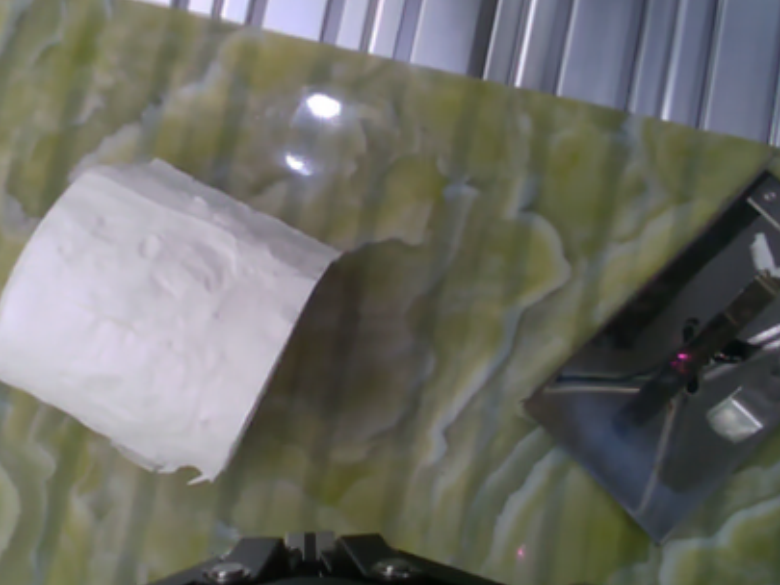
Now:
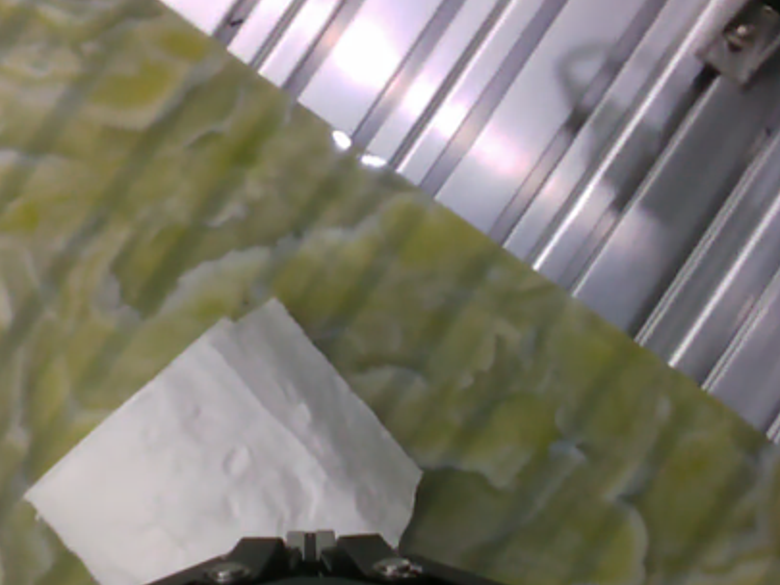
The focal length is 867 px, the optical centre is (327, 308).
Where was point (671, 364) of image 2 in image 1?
[517, 85]
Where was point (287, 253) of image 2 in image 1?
[154, 120]
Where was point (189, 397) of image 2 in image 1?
[90, 213]
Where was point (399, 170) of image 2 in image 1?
[223, 14]
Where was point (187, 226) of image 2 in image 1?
[59, 131]
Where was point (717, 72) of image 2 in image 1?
out of view
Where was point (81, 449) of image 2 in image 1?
[14, 282]
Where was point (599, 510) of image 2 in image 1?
[508, 228]
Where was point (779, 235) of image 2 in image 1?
out of view
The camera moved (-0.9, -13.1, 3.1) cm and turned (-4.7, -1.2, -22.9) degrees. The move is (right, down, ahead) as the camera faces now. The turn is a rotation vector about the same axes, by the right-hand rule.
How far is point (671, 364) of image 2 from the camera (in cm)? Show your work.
In image 1: (517, 85)
Lens distortion: small
With the camera's turn undone = (517, 85) rotated by (4.7, 1.2, 22.9) degrees = (628, 106)
Shift in y = 106 - 364 = -258 px
Pixels from centre = 106 - 308 = -202 px
Depth = (focal length * move down - pixels from centre * move ahead) / shift = (867 * (-13.1) - (-202) * 3.1) / (-258) = (-11357.7 - (-626.2)) / (-258) = -10731.5 / (-258) = 41.6 cm
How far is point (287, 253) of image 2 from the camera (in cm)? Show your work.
In image 1: (154, 120)
Lens distortion: small
With the camera's turn undone = (154, 120) rotated by (4.7, 1.2, 22.9) degrees = (271, -4)
Shift in y = -4 - 253 = -257 px
Pixels from centre = -4 - 308 = -312 px
Depth = (focal length * move down - pixels from centre * move ahead) / shift = (867 * (-13.1) - (-312) * 3.1) / (-257) = (-11357.7 - (-967.2)) / (-257) = -10390.5 / (-257) = 40.4 cm
